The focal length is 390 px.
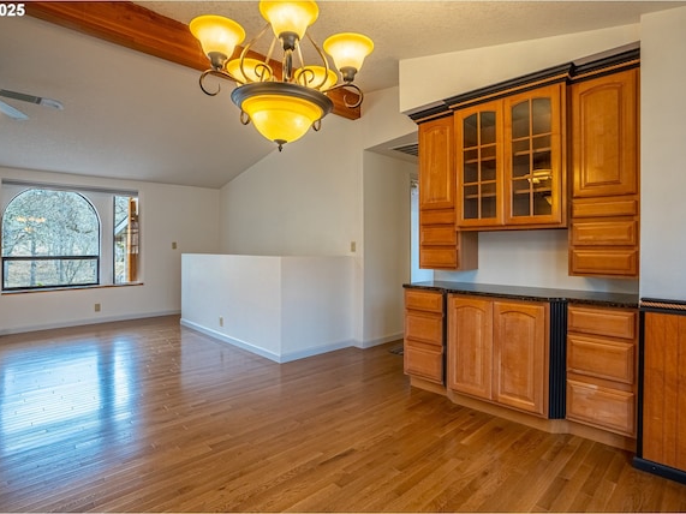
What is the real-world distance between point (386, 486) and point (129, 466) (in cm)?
143

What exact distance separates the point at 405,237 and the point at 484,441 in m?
3.05

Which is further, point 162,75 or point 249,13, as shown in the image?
point 162,75

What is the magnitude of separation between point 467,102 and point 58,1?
2800 mm

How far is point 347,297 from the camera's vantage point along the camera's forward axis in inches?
186

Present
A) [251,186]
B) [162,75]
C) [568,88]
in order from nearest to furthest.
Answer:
[568,88] < [162,75] < [251,186]

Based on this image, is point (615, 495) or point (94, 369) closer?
point (615, 495)

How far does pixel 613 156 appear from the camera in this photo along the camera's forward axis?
2329mm

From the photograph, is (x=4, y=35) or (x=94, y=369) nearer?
(x=4, y=35)

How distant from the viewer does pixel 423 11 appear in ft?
7.92

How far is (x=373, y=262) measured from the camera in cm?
470

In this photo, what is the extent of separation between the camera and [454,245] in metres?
3.15

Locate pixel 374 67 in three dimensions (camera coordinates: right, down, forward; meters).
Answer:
(0.30, -1.77, 3.61)

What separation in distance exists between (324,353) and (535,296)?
256 cm

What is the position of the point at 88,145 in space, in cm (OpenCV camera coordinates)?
(-321, -140, 496)

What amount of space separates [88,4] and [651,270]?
3.87 meters

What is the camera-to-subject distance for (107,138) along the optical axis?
4.84 m

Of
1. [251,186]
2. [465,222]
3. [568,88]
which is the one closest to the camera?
[568,88]

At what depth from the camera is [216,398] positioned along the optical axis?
3181 millimetres

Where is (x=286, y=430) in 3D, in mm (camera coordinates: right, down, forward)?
(-377, 1167, 2603)

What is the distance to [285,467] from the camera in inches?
85.0

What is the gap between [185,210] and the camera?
705cm

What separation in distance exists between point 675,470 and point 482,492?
3.42 feet
